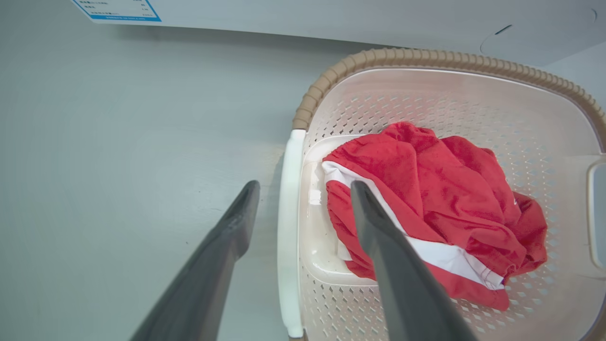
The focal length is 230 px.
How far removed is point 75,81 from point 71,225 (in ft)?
0.54

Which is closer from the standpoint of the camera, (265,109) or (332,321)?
(332,321)

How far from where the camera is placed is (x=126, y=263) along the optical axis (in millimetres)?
245

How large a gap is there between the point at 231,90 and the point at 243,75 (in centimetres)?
2.6

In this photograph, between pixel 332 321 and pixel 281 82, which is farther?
pixel 281 82

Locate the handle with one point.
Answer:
[287, 227]

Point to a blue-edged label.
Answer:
[118, 9]

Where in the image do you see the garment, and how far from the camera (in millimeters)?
(426, 189), 211 millimeters

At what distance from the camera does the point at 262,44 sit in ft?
1.00

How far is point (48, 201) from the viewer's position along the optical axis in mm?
240

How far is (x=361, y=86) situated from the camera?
181mm

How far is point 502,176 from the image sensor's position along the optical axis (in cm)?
20.5

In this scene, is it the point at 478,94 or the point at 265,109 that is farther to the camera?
the point at 265,109

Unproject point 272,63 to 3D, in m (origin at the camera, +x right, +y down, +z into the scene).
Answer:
(-0.041, -0.157, 0.304)

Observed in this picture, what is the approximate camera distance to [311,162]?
9.73 inches

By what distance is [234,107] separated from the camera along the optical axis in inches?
11.46

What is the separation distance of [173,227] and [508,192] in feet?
1.10

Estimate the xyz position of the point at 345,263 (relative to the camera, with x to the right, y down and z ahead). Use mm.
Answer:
(48, 92, 261)

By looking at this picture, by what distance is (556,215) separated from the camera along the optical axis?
223 millimetres

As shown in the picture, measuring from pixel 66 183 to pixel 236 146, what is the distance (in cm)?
18.9
